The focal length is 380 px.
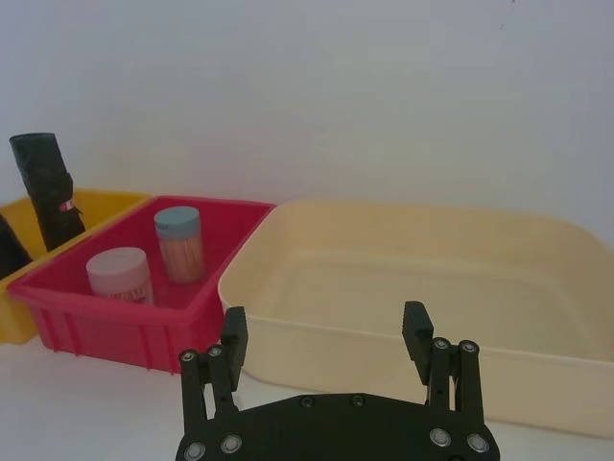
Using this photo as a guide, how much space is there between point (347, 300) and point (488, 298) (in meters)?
0.155

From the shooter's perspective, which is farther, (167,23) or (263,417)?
(167,23)

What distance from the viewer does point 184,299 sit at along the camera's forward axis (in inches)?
15.80

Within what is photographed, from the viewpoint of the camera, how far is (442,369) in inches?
5.33

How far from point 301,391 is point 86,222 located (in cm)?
39.6

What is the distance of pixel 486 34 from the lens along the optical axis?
402mm

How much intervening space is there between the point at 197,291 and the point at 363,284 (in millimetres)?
185

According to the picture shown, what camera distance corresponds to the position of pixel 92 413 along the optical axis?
11.31 inches

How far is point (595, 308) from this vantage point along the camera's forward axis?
1.175 feet

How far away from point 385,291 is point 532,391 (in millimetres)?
189

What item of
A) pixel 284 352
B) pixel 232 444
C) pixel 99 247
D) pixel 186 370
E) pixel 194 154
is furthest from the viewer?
pixel 194 154

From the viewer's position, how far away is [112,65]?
493mm

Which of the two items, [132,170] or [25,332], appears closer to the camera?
[25,332]

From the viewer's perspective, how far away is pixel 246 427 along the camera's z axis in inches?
4.11

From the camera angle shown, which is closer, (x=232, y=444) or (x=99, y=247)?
(x=232, y=444)

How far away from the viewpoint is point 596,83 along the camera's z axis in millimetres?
400

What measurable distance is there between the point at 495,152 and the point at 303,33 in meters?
0.269

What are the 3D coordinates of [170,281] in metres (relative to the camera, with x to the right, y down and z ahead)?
(-0.156, 0.058, 0.423)

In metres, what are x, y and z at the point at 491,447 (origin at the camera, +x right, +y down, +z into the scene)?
(0.047, 0.056, 0.097)

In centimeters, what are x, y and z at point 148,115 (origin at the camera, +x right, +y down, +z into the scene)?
(-22.0, -15.7, 51.3)

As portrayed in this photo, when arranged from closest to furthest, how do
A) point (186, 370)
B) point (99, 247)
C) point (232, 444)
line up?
1. point (232, 444)
2. point (186, 370)
3. point (99, 247)

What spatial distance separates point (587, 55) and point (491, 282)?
26.0cm

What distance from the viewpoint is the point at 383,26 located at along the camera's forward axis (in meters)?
0.420
